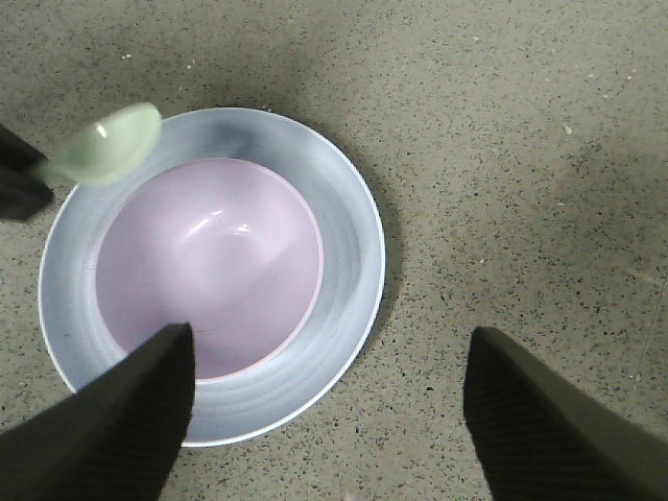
Question: Find the depth of pixel x=485, y=455. Measure in m.
Answer: In this image, the depth of pixel x=485, y=455 is roughly 0.109 metres.

Question: How much extra depth does pixel x=440, y=45 have over pixel x=239, y=267? Measure in m.
Answer: Depth-wise, pixel x=440, y=45 exceeds pixel x=239, y=267 by 0.078 metres.

Question: If you measured from the camera, would pixel x=552, y=64 or pixel x=187, y=259 be closer?
Answer: Of pixel x=187, y=259 and pixel x=552, y=64, the one nearer the lens is pixel x=187, y=259.

Question: How far apart, point to point, are pixel x=239, y=267 and pixel x=485, y=455? Measure in m.
Answer: The actual distance between pixel x=239, y=267 and pixel x=485, y=455 is close to 0.257 metres.

